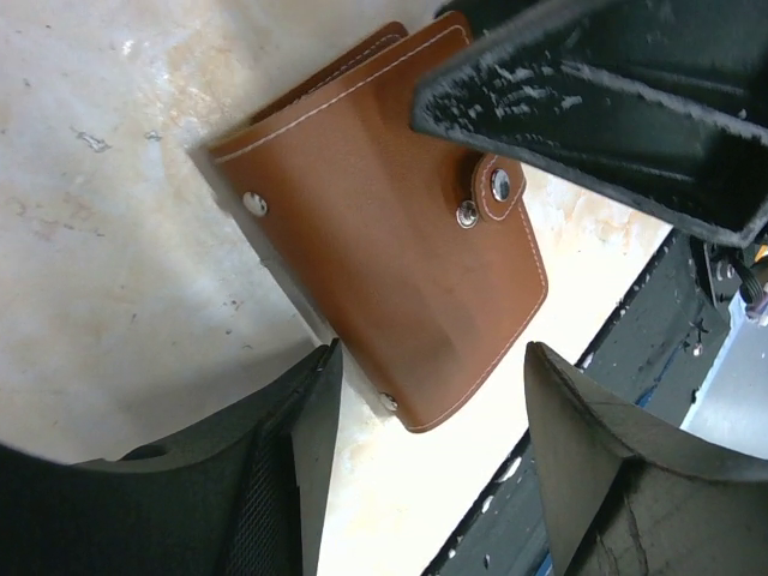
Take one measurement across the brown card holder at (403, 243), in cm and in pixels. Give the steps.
Physical span ≈ 10.7 cm
Edge pixels: (324, 69), (514, 340)
Span in pixels = √((514 − 324)² + (340 − 69)²) = 331 px
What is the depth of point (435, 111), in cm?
11.7
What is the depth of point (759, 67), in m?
0.10
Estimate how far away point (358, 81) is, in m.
0.13
